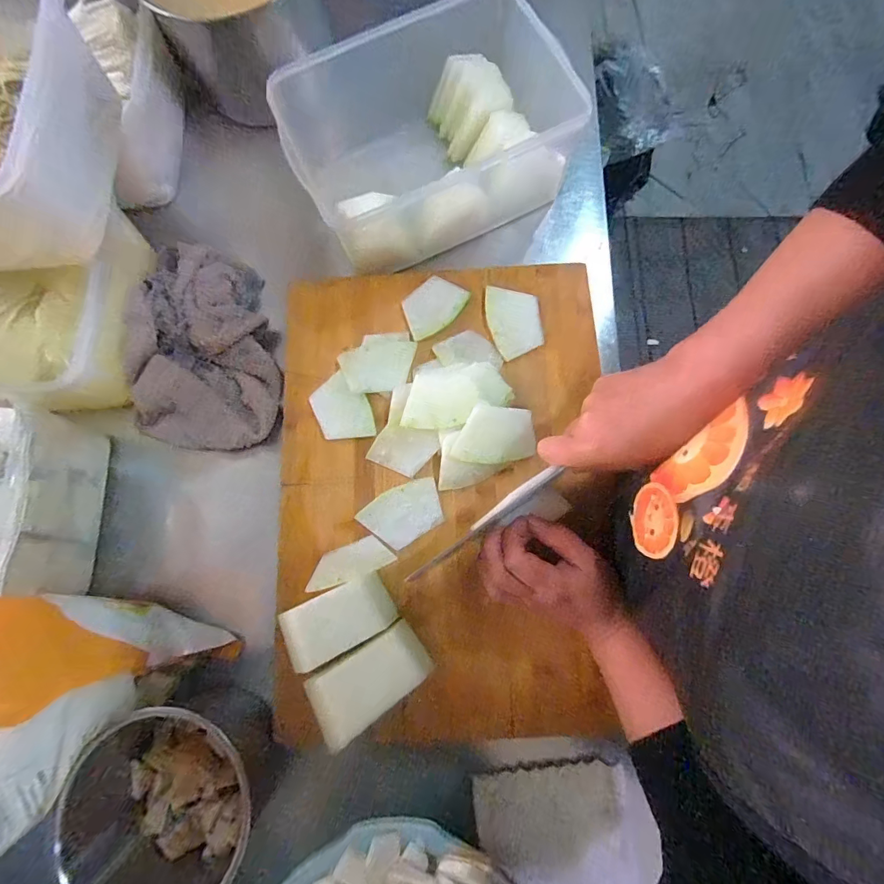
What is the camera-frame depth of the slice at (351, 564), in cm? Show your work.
Edge pixels: (305, 591), (394, 553)
True size across the line of sight ~ 8.3 cm
Size in the image = sqrt((394 - 305)**2 + (591 - 553)**2) = 97 px
Focal length ~ 430 px
Depth = focal length * true size / size in the image = 430 * 8.3 / 97 = 36.8 cm
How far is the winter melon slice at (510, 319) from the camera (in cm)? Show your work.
Edge pixels: (509, 289), (509, 361)
True size across the line of sight ~ 7.2 cm
Size in the image = 361 - 289 = 72 px
Depth = focal length * true size / size in the image = 430 * 7.2 / 72 = 43.0 cm
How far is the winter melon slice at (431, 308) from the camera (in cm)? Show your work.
Edge pixels: (412, 339), (468, 291)
True size across the line of sight ~ 7.6 cm
Size in the image = sqrt((468 - 412)**2 + (339 - 291)**2) = 74 px
Depth = focal length * true size / size in the image = 430 * 7.6 / 74 = 44.2 cm
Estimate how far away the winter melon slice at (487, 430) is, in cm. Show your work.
Edge pixels: (448, 450), (535, 450)
True size across the line of sight ~ 8.0 cm
Size in the image = 535 - 448 = 87 px
Depth = focal length * true size / size in the image = 430 * 8.0 / 87 = 39.5 cm
